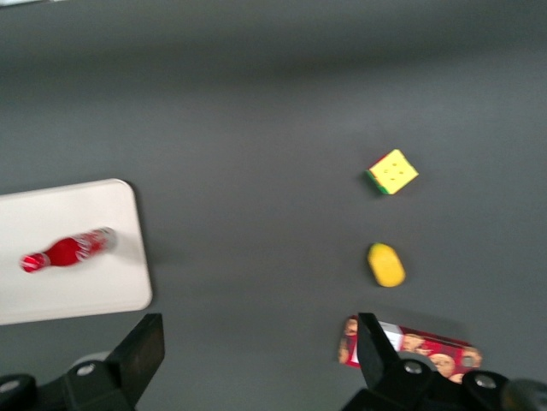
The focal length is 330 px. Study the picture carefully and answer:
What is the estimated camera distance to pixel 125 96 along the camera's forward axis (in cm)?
63.4

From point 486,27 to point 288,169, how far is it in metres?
0.427

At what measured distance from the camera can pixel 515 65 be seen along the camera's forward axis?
1.882 ft

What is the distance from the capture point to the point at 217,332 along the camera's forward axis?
2.145 feet

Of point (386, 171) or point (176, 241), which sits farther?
point (176, 241)

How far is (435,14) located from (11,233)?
92.5cm

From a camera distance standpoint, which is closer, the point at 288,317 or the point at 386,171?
the point at 386,171

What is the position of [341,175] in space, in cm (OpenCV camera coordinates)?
(11.9, -5.7, 61.3)

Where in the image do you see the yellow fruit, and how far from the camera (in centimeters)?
[386, 265], 57.4 centimeters

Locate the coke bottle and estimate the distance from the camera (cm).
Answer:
(67,251), 51.1 cm

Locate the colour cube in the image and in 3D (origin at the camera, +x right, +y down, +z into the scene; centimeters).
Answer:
(393,172), at (20.4, -5.9, 57.7)

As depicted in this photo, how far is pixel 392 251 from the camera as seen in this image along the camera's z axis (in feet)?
1.918

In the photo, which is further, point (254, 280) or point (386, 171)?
point (254, 280)

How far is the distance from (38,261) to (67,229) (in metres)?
0.223

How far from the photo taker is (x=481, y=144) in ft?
1.928

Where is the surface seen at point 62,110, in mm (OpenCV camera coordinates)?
(-425, -188, 646)

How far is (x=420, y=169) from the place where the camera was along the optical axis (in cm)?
60.0

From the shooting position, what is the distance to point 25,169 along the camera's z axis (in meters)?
0.664

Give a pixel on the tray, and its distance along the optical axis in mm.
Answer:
(102,291), 669 mm

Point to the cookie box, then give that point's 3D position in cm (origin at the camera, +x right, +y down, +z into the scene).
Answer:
(427, 349), at (27.1, 25.9, 58.9)

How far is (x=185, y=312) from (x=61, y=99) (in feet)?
1.602

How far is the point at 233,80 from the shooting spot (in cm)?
61.6
